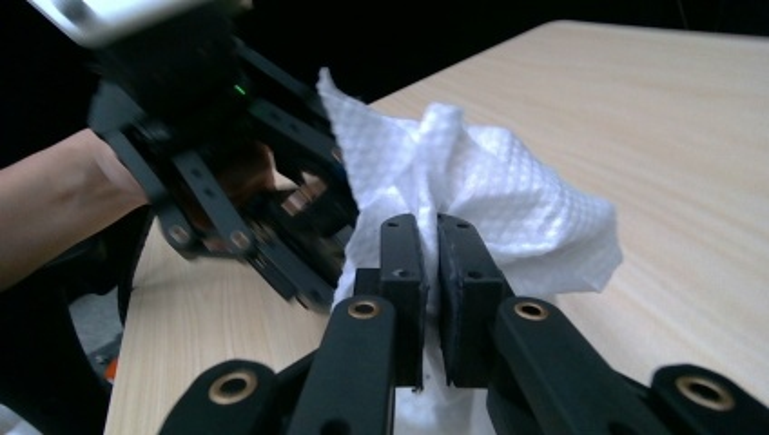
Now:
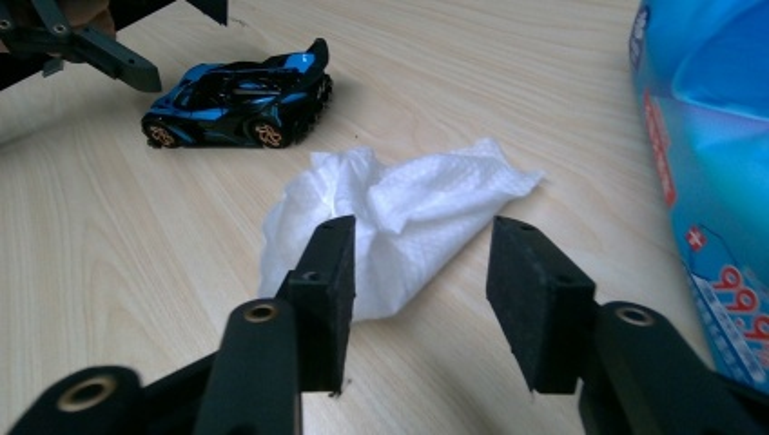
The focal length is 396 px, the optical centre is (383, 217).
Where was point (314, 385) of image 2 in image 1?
on the gripper
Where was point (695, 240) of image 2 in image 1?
out of view
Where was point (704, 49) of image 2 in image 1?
out of view
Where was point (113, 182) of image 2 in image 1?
hidden
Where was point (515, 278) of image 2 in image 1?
on the gripper
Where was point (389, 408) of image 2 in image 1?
out of view
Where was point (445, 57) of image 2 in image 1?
[746, 335]
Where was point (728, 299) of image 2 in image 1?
out of view
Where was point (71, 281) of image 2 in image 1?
out of view
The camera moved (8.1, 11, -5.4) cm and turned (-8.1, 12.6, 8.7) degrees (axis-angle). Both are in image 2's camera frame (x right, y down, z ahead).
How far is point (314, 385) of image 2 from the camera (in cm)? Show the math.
Same point in image 1: it moves with the camera, so can't triangulate
Depth ≈ 7.4 cm
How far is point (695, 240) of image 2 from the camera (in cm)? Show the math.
Same point in image 1: out of view, so can't triangulate
Depth ≈ 12.1 cm
